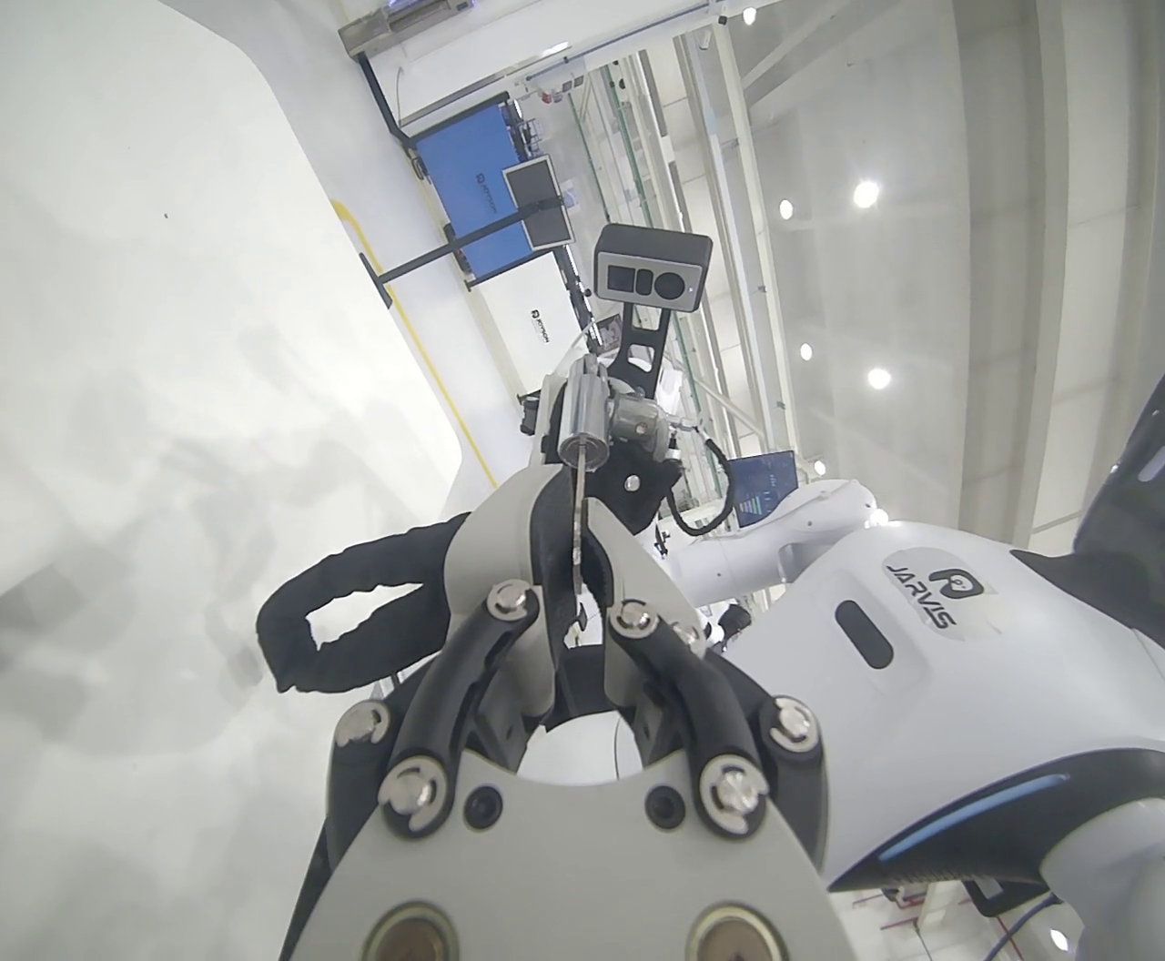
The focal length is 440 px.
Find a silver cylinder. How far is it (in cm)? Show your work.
Position in the image: (584, 435)
Opposite edges: (563, 411), (608, 414)
Span in pixels = sqrt((608 - 563)^2 + (414 - 411)^2) = 45 px
Actual span ≈ 1.8 cm
Distance = focal length * actual span / span in pixels = 440 * 1.8 / 45 = 17.6 cm
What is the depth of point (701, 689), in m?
0.075
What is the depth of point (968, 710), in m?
0.270
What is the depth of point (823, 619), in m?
0.380
